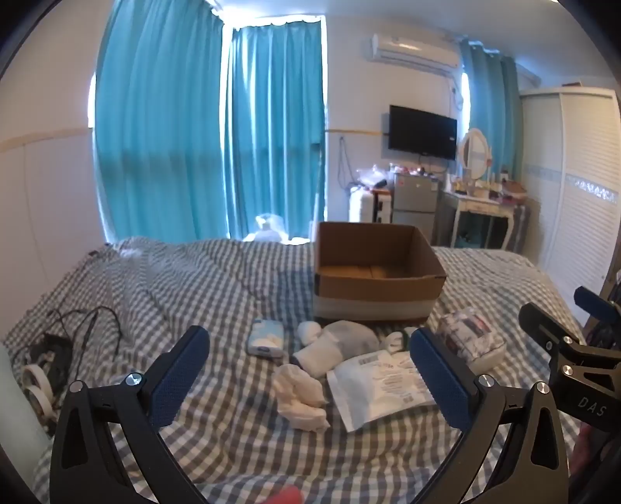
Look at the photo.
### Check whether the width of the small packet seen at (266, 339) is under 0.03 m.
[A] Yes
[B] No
B

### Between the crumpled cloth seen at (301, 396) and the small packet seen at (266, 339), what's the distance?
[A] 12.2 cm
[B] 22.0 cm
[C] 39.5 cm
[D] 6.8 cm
A

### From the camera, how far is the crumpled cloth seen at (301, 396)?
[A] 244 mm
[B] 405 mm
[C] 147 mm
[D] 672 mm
A

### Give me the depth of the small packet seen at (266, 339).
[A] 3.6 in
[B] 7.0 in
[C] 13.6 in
C

